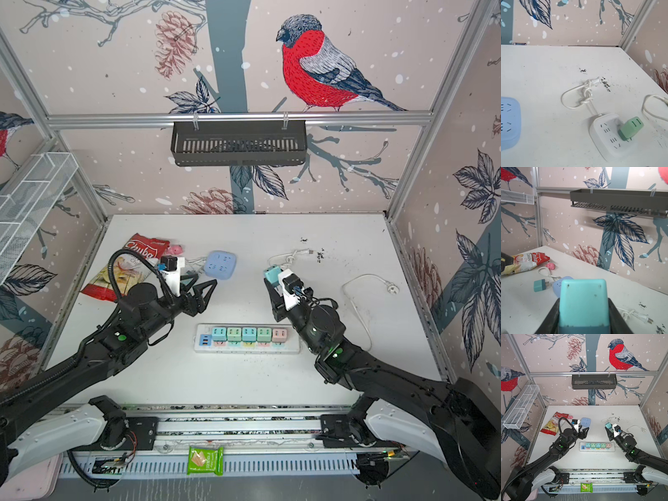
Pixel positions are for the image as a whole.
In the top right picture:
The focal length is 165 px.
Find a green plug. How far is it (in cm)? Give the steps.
Location: (630, 128)
Edge pixels: (620, 136), (640, 120)
Apparent size = √((640 - 620)² + (136 - 120)²) = 26 px
Real size ≈ 5.8 cm
Depth = focal length · real size / apparent size = 165 · 5.8 / 26 = 36.8 cm
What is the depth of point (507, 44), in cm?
55.3
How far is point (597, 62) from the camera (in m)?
0.656
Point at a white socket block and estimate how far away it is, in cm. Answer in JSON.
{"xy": [607, 136], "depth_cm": 37.3}
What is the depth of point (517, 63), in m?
0.478
